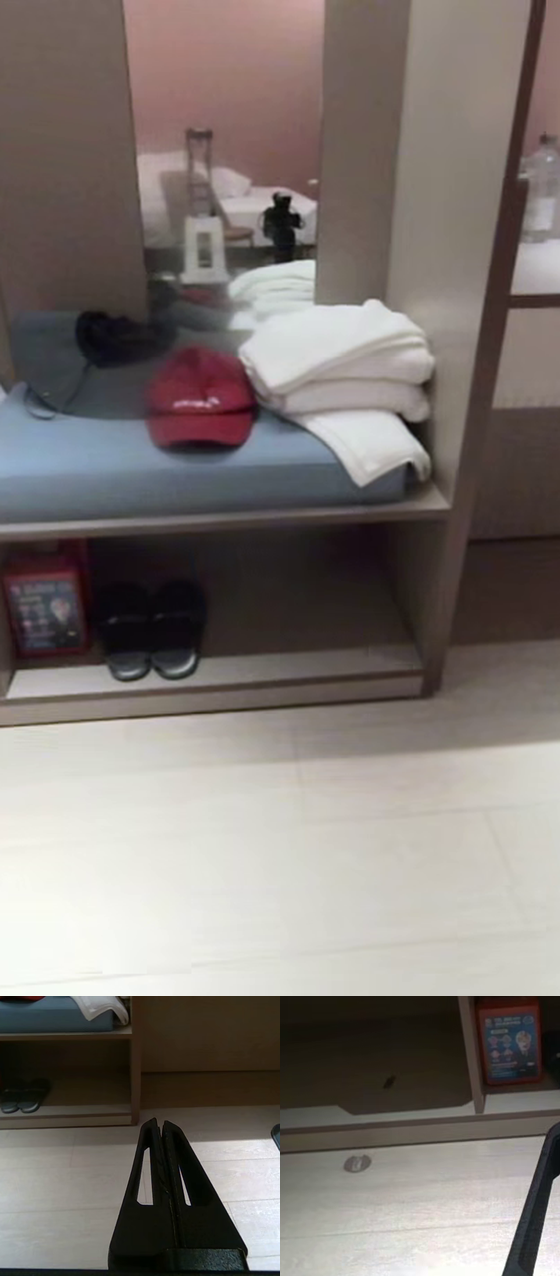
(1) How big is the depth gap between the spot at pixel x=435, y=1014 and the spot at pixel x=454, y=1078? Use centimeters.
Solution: 24.8 centimeters
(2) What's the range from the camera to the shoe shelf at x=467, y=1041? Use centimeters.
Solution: 100.5 centimeters
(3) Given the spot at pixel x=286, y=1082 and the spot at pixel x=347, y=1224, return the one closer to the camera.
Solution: the spot at pixel x=347, y=1224
